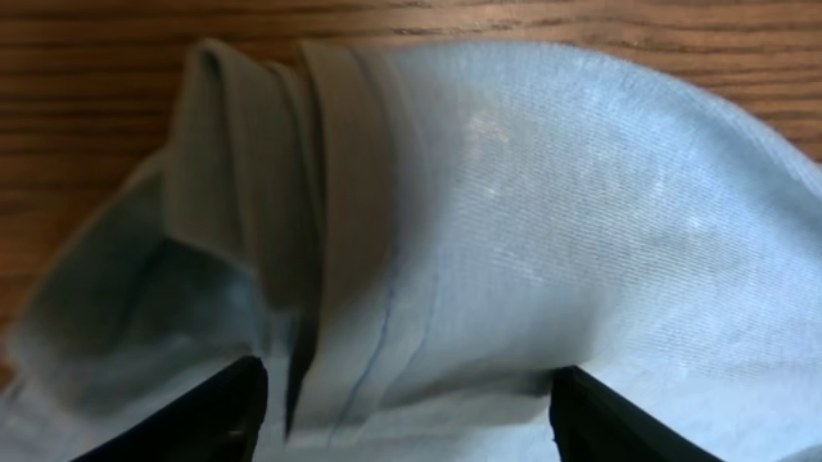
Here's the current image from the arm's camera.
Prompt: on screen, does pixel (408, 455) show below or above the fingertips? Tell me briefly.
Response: In the 2D image, pixel (408, 455) is below the fingertips.

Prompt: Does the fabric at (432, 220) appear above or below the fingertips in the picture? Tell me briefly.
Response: In the picture, the fabric at (432, 220) is above the fingertips.

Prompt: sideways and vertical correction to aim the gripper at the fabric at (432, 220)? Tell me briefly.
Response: About 0.5 cm to the right and 3.5 cm up.

